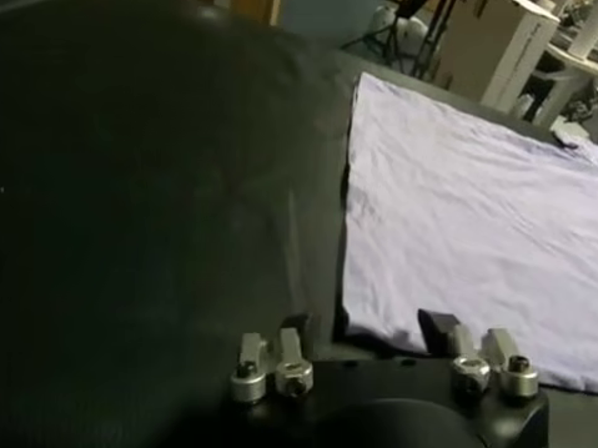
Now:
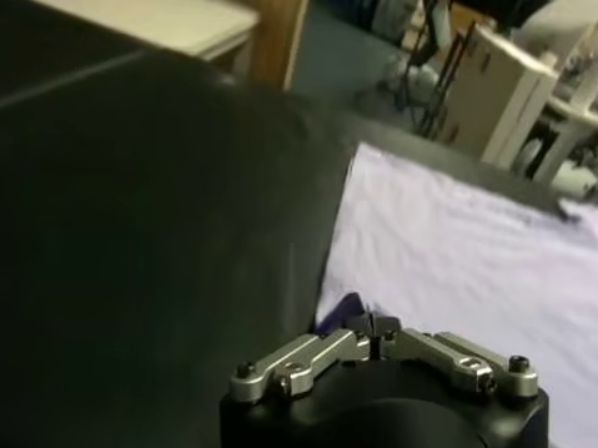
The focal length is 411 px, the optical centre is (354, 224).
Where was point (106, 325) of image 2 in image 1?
[82, 278]
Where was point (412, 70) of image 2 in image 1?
[401, 21]
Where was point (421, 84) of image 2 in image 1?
[410, 35]
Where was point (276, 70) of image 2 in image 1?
[260, 12]
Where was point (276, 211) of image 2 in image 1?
[271, 153]
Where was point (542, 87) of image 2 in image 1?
[542, 32]
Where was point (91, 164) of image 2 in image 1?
[54, 98]
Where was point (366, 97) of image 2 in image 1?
[354, 46]
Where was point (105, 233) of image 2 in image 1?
[75, 175]
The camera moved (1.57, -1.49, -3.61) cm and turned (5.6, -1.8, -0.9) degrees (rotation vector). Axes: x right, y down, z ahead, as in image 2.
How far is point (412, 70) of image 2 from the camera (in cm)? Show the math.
Same point in image 1: (401, 21)
Lens distortion: small
Without the rotation = (401, 21) rotated by (-5.6, 1.8, 0.9) degrees = (415, 69)
Disparity in x = 415 − 412 = 3 px, too small to triangulate
Depth by eye ≈ 371.5 cm
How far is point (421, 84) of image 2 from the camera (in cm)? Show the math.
Same point in image 1: (410, 35)
Lens distortion: small
Without the rotation = (410, 35) rotated by (-5.6, 1.8, 0.9) degrees = (423, 82)
Disparity in x = 423 − 421 = 2 px, too small to triangulate
Depth by eye ≈ 366.1 cm
